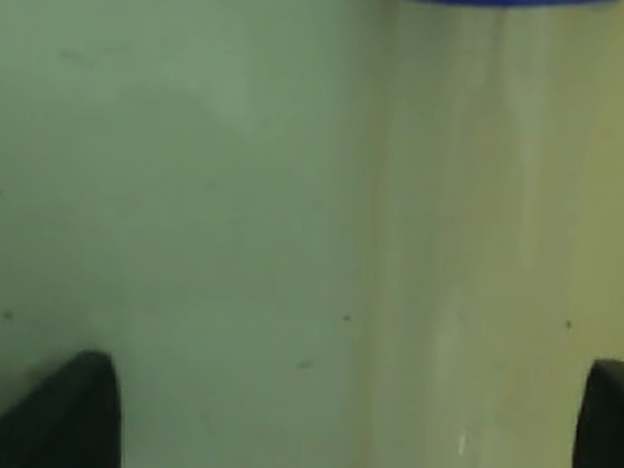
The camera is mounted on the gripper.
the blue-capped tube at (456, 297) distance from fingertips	3 centimeters
